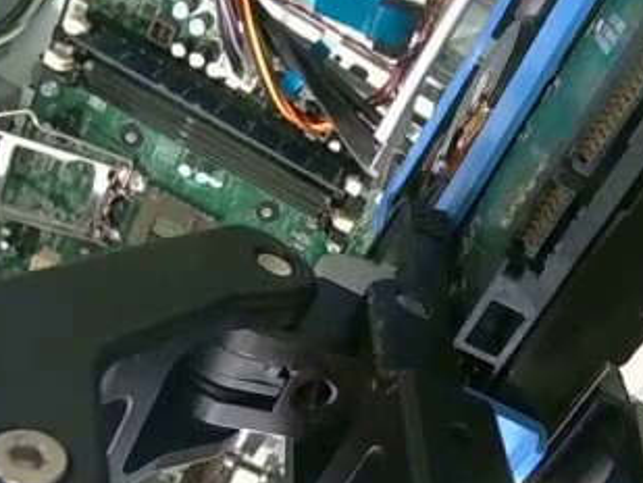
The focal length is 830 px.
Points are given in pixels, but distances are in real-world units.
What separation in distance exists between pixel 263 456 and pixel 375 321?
42.7 cm

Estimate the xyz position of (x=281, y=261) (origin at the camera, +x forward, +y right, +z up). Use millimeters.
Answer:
(113, -5, -3)

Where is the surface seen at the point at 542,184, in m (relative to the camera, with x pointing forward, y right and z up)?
(0.117, 0.032, 0.008)

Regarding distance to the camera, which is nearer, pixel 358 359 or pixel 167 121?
pixel 358 359

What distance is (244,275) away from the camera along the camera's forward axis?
0.106 m

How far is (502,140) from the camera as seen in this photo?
0.143 meters

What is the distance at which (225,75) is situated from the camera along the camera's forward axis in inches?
15.29

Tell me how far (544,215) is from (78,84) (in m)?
0.338

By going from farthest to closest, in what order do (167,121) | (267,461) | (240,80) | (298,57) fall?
(267,461)
(167,121)
(240,80)
(298,57)

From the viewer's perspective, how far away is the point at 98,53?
15.24 inches

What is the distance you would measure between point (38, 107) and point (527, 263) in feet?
1.177

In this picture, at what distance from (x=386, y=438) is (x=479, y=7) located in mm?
187

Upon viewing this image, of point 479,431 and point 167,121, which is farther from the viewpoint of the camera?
point 167,121

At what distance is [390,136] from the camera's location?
0.270 metres

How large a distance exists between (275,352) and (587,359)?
5.0cm

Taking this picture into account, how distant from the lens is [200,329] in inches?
3.80

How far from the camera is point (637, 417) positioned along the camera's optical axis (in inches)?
4.53

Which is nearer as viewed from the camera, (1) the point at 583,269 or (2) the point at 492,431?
(2) the point at 492,431

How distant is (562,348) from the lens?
4.82 inches

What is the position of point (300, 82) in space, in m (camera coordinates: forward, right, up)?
(0.365, -0.008, 0.067)

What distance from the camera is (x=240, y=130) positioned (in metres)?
0.394

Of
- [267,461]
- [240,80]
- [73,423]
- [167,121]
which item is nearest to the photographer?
[73,423]

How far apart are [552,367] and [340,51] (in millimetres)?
252
